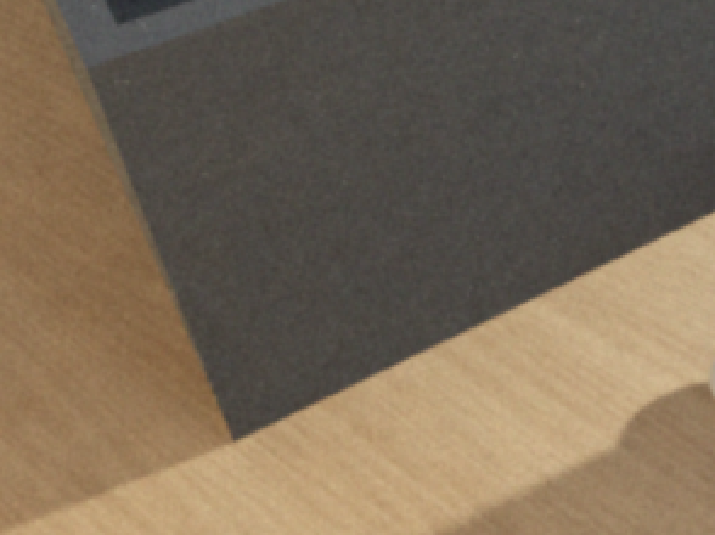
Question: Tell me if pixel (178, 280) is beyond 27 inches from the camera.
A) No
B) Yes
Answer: A)

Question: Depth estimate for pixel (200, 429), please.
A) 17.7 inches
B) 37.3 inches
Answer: A)

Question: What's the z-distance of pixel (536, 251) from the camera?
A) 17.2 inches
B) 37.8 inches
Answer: A)

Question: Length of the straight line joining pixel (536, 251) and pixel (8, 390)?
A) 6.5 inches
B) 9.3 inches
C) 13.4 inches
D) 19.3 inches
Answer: B)

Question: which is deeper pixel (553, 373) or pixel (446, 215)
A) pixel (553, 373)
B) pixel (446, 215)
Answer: A)

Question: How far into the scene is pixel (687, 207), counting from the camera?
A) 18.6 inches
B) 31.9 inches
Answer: A)

